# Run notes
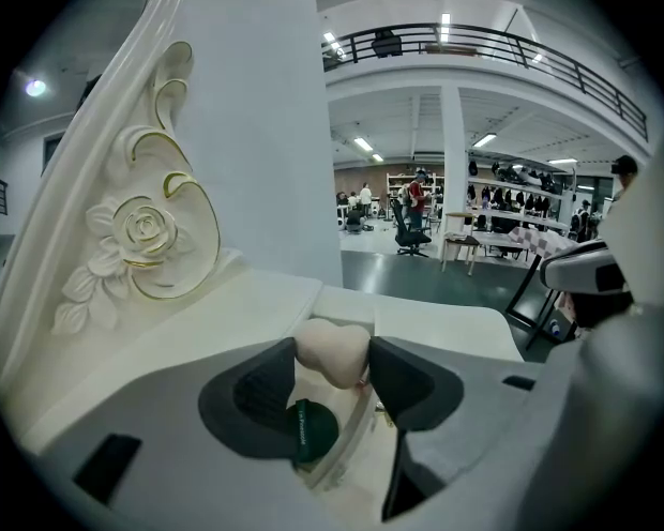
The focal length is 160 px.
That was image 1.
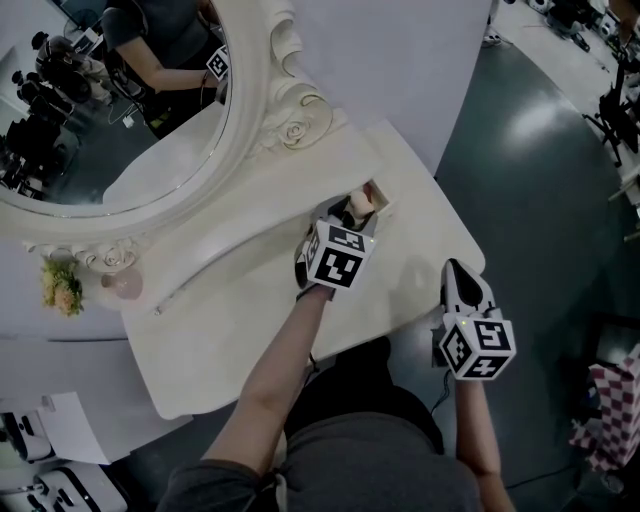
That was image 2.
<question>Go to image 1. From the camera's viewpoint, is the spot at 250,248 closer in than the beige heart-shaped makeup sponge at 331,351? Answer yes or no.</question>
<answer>no</answer>
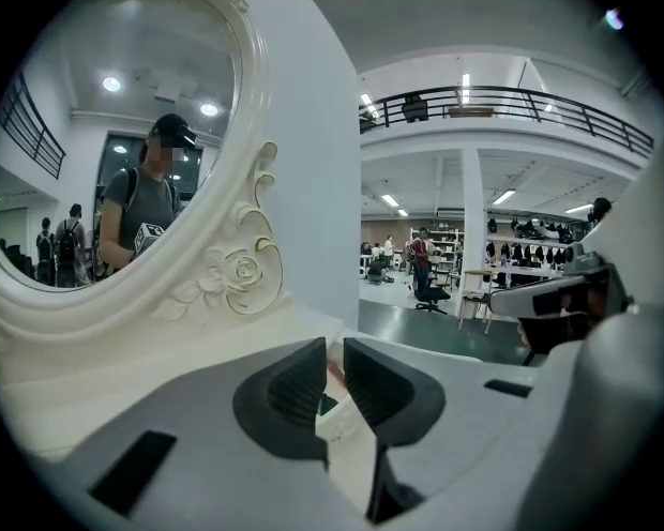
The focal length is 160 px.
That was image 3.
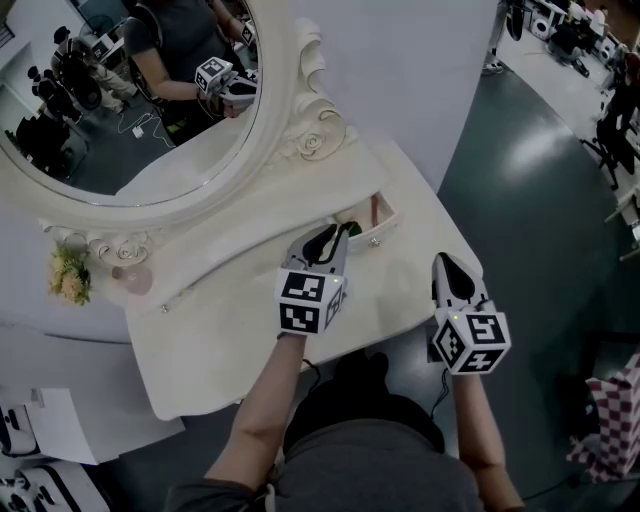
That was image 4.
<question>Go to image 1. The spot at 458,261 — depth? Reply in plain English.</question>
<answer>Somewhere near 1972 mm.</answer>
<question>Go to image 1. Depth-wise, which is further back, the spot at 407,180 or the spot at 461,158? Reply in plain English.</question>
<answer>The spot at 407,180 is further away.</answer>
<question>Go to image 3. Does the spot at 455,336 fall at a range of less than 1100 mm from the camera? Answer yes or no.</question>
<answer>no</answer>
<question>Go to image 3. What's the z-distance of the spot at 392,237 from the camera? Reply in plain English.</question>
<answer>Approximately 4315 mm.</answer>
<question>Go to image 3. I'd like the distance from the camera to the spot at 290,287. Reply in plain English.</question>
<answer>That's 368 mm.</answer>
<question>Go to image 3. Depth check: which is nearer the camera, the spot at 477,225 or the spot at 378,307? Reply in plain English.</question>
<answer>The spot at 477,225 is in front.</answer>
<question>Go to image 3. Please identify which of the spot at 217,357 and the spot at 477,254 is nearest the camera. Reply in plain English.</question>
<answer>Looks like the spot at 217,357.</answer>
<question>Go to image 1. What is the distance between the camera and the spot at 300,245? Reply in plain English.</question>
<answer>It's roughly 403 mm from the lens.</answer>
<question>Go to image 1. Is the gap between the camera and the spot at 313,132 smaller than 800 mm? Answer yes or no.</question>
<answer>yes</answer>
